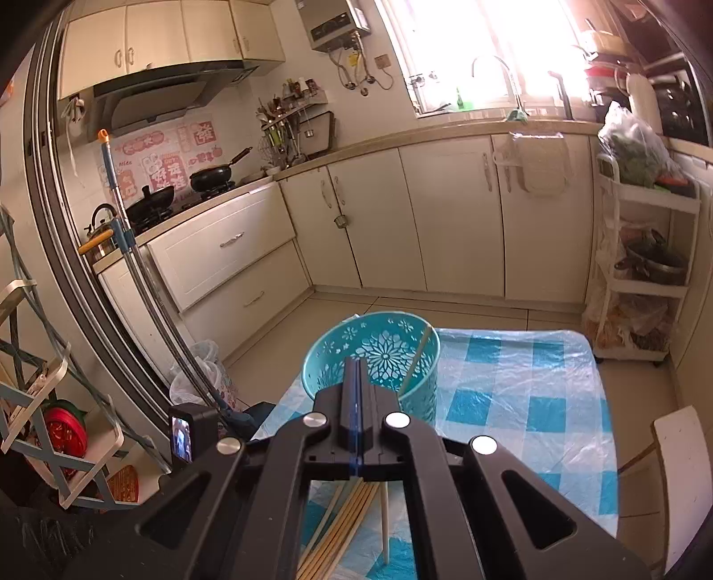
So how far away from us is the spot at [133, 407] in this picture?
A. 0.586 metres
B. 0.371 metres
B
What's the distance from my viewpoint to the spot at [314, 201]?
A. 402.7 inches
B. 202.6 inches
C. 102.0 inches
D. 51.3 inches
D
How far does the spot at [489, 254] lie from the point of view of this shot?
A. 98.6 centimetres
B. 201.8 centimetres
A
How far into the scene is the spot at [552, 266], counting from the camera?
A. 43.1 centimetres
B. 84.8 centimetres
B
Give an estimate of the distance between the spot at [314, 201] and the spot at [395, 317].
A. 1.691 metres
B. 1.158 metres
B
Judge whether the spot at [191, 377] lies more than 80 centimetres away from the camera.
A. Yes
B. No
B
